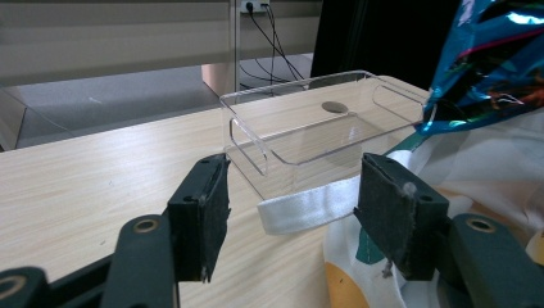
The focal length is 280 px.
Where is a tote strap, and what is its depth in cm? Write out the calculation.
Position in the image: (308, 208)
Opposite edges: (308, 190), (320, 225)
Size in the image = √((320 - 308)² + (225 - 190)²) = 37 px
Actual size ≈ 2.2 cm
Depth = focal length · actual size / size in the image = 280 · 2.2 / 37 = 16.6 cm
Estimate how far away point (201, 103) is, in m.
1.91
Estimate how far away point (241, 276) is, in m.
0.24
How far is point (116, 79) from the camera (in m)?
2.10
